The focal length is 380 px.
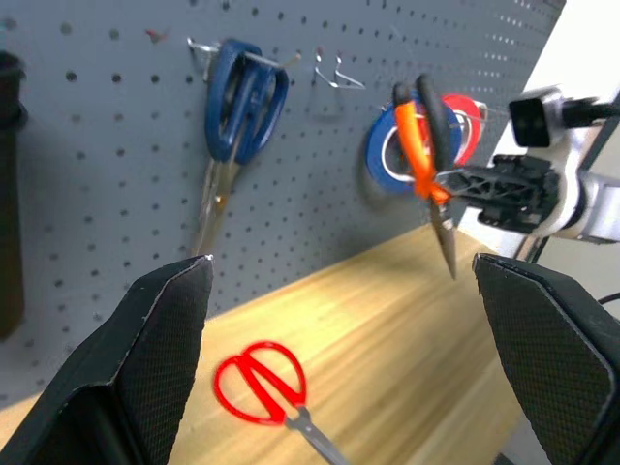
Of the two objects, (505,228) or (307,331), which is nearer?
(505,228)

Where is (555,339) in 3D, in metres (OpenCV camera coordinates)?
(0.046, 0.019, 0.070)

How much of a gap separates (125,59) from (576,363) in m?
0.271

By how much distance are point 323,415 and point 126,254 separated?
0.230m

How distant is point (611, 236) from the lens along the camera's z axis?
32.6cm

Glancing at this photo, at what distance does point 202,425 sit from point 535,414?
0.317m

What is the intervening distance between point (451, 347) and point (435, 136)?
0.276 meters

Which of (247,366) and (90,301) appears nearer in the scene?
(90,301)

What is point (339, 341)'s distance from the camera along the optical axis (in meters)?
0.437

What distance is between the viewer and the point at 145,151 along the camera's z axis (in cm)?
27.0

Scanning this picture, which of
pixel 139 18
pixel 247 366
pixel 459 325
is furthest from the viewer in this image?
pixel 459 325

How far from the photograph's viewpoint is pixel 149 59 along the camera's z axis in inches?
9.67

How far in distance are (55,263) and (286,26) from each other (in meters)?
0.250

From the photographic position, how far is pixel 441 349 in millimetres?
462

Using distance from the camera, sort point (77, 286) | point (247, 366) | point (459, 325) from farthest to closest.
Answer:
point (459, 325) > point (247, 366) > point (77, 286)

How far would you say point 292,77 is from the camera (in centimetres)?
32.7

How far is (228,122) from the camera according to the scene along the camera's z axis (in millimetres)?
280

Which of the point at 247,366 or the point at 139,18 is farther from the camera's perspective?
the point at 247,366

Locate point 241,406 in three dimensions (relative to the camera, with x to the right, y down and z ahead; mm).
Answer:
(-62, 158, 351)

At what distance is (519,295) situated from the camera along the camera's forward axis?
8.2cm

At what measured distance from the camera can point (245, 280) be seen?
0.432 m

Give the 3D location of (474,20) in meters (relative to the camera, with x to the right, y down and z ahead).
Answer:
(0.204, -0.265, 0.465)

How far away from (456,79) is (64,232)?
0.479m
